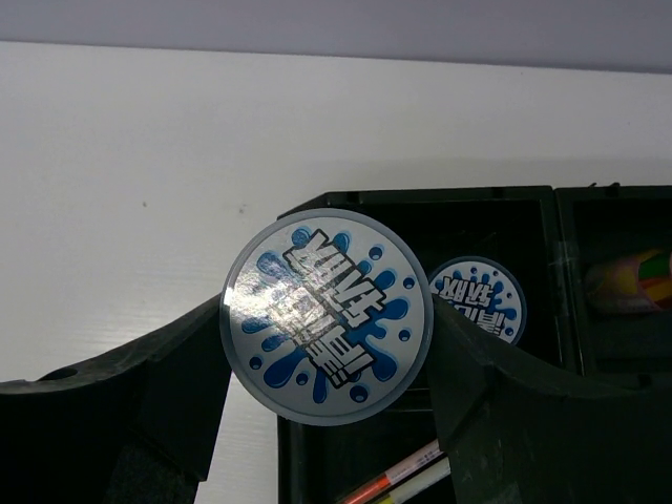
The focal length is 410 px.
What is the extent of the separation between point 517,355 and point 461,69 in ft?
1.097

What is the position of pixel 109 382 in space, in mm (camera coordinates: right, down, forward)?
(-40, 23, 70)

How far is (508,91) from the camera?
0.357m

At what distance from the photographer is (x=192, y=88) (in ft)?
1.187

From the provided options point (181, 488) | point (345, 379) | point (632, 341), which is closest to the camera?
point (181, 488)

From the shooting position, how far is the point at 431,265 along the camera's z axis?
0.320m

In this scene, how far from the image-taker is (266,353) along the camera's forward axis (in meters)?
0.118

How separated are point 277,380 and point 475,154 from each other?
28.7 centimetres

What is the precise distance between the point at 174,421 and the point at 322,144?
288mm

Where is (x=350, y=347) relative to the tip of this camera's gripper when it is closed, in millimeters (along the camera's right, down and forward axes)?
(7, 9, -31)

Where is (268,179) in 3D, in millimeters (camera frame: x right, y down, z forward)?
(-64, -58, 343)

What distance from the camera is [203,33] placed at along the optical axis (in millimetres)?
354

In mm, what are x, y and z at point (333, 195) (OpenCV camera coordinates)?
(-8, -36, 279)

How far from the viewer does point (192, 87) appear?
36.2 cm

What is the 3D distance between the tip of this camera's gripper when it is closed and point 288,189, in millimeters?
208

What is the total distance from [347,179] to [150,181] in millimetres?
165

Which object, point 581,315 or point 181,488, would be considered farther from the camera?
point 581,315

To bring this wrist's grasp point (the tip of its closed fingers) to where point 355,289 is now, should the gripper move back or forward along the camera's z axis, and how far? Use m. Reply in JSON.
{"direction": "back", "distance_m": 0.029}

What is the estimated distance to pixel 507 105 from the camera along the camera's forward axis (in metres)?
0.355

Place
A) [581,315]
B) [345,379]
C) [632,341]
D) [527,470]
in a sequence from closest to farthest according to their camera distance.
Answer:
[527,470] → [345,379] → [581,315] → [632,341]

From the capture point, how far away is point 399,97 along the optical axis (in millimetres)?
358

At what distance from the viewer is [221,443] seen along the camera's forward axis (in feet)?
0.985

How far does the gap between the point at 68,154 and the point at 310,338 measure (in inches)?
13.45

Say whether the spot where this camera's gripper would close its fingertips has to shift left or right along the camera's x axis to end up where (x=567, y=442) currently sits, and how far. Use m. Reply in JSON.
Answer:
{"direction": "right", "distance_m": 0.034}

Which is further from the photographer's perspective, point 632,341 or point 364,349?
point 632,341

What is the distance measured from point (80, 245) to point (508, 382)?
1.180 ft
